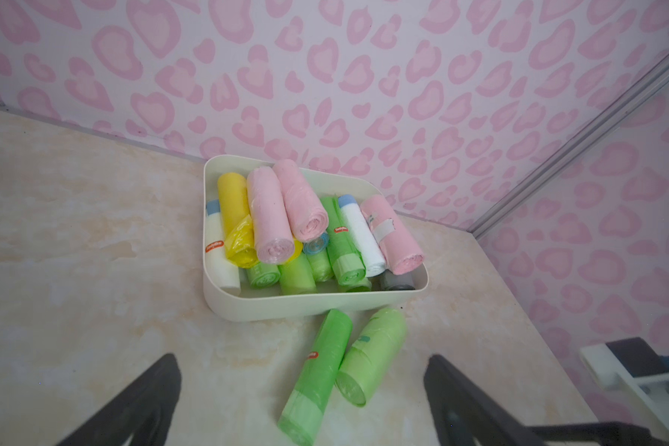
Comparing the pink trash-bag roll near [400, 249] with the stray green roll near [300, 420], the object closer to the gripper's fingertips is the stray green roll.
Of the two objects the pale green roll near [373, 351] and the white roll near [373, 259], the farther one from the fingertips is the white roll.
